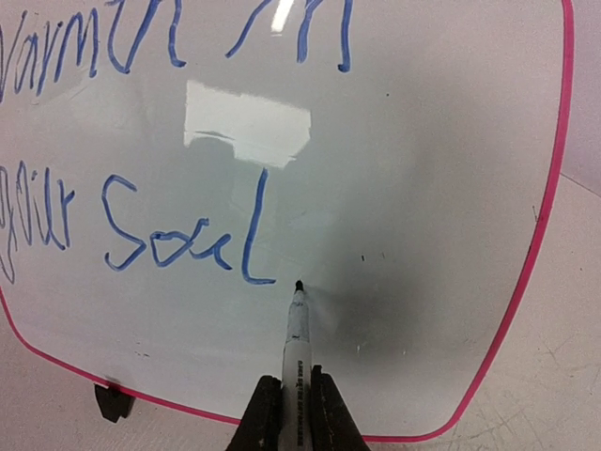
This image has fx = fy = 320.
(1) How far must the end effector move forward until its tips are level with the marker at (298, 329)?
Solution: 24 mm ahead.
